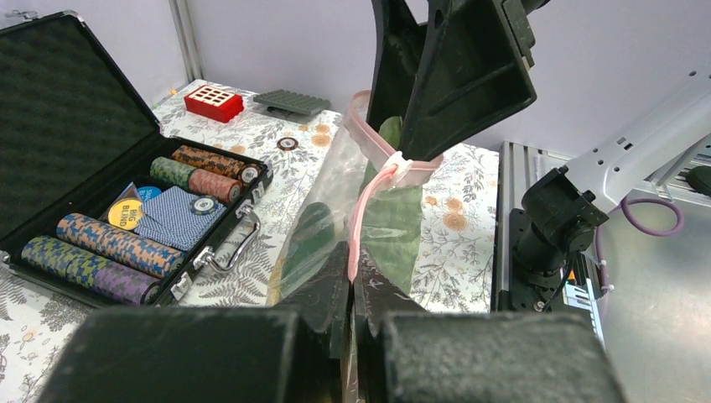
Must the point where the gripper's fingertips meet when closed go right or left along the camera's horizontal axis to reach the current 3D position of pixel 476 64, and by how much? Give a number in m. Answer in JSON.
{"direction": "right", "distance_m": 0.062}

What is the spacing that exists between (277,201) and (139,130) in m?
0.267

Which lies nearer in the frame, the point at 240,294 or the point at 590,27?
the point at 240,294

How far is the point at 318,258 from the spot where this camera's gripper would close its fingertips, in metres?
0.044

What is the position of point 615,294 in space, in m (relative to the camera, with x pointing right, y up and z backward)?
(0.368, -0.127, -0.508)

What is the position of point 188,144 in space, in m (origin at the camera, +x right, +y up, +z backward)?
(-0.288, 0.103, -0.612)

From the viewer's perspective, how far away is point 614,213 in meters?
0.628

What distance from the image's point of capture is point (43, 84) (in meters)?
0.487

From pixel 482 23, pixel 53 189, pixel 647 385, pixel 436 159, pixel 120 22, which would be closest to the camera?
pixel 482 23

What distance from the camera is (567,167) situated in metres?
0.440

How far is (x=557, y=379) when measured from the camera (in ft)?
0.099

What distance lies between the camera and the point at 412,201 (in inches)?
7.92

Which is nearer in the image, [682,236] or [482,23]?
[482,23]

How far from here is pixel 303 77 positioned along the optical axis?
31.84 inches

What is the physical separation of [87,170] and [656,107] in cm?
74.0

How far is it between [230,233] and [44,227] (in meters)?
0.230

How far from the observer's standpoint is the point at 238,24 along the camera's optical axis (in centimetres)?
76.4

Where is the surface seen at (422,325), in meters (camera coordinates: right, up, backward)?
(0.006, -0.011, -0.033)

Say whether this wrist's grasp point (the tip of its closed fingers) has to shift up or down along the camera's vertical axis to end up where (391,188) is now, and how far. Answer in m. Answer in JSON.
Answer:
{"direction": "up", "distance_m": 0.028}

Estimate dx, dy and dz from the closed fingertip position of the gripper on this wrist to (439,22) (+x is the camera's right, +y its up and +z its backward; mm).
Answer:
(41, 105, -20)

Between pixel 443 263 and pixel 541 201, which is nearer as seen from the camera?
pixel 541 201

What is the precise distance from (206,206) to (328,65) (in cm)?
42.2

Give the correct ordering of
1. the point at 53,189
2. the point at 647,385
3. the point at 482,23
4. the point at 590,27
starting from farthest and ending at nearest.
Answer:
the point at 590,27, the point at 53,189, the point at 647,385, the point at 482,23

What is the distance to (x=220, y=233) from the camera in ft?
1.626

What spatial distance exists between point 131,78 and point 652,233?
0.989 m

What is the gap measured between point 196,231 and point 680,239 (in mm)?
769

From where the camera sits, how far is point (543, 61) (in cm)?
64.5
